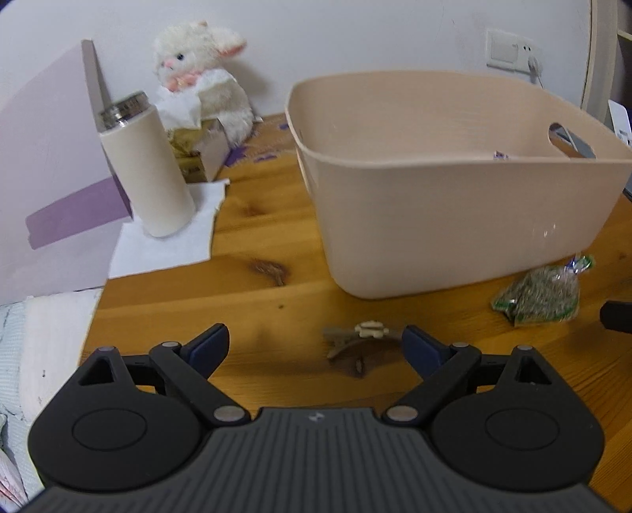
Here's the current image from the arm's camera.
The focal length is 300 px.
I'd like to know which is nearer the camera: the plush rabbit at pixel (198, 67) or the cream thermos at pixel (148, 170). the cream thermos
How far does the camera sit from the brown hair clip at pixel (358, 343)? A rough figure will do. Don't use digits. eight inches
Tell me whether the white napkin at pixel (167, 242) is closer to the camera than the wooden table at pixel (257, 276). (yes/no) no
